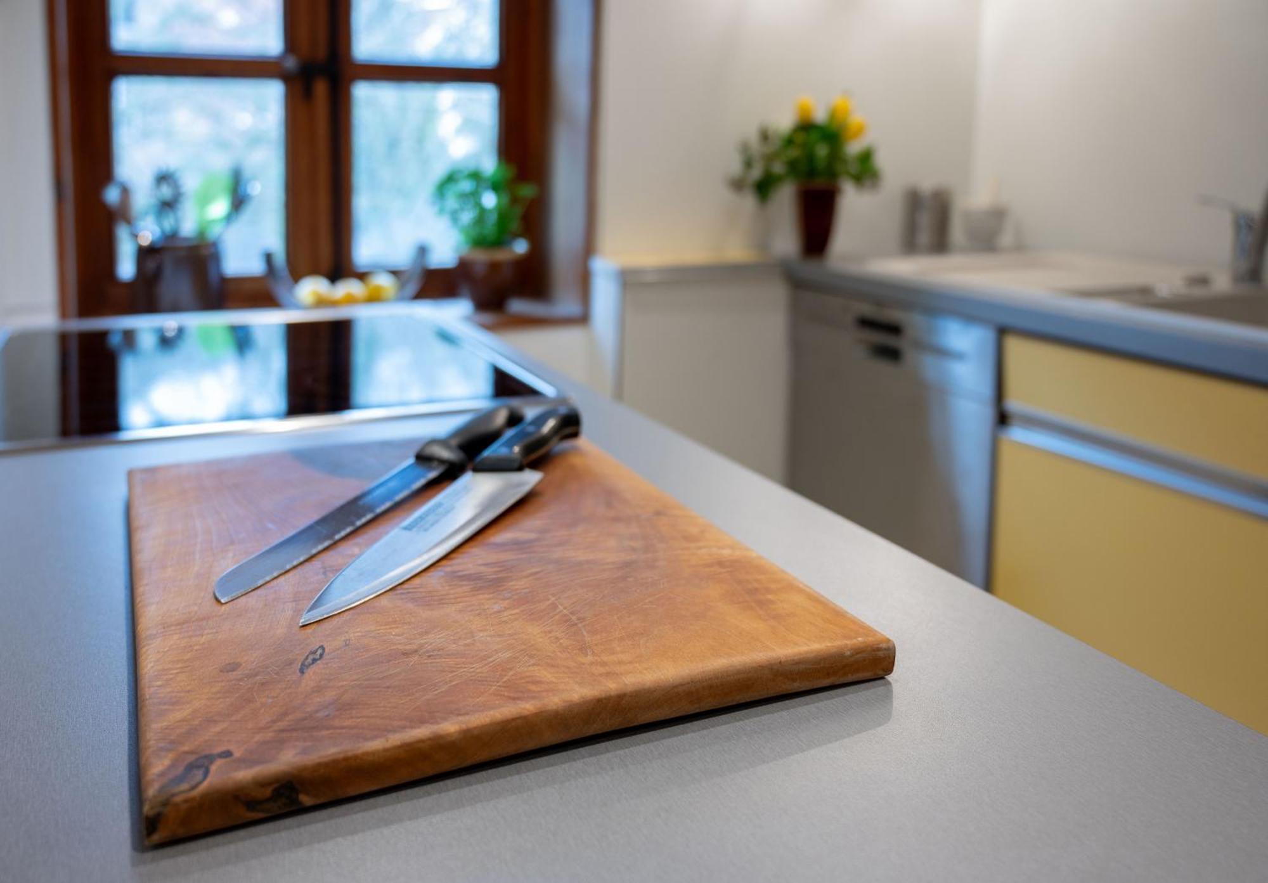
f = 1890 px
the yellow tulip bouquet located at (808, 153) → the stainless steel dishwasher front located at (896, 423) length ... 2.0 feet
length (the yellow tulip bouquet located at (808, 153)) ... 1.0 feet
